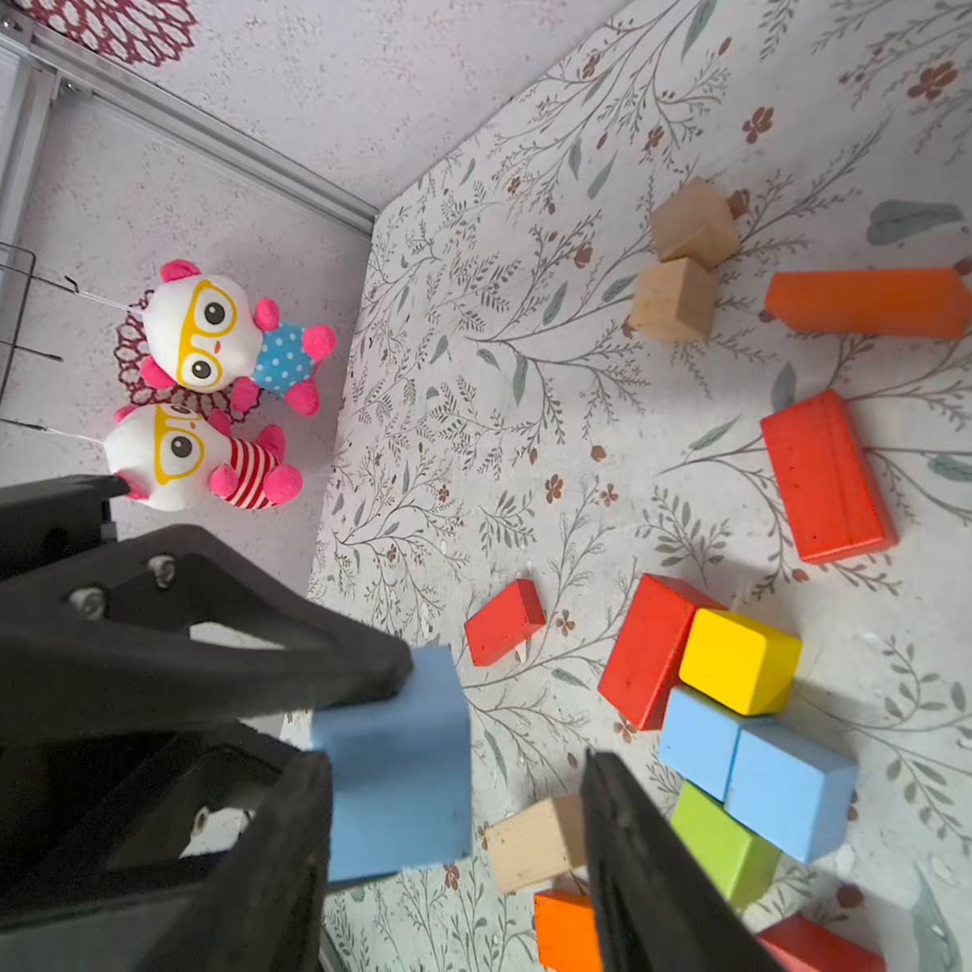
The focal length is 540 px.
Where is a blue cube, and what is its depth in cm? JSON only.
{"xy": [698, 740], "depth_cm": 21.7}
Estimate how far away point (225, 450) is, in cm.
59.4
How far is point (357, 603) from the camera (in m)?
0.551
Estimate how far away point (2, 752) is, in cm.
10.7
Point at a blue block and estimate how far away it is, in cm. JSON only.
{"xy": [790, 784], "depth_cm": 18.9}
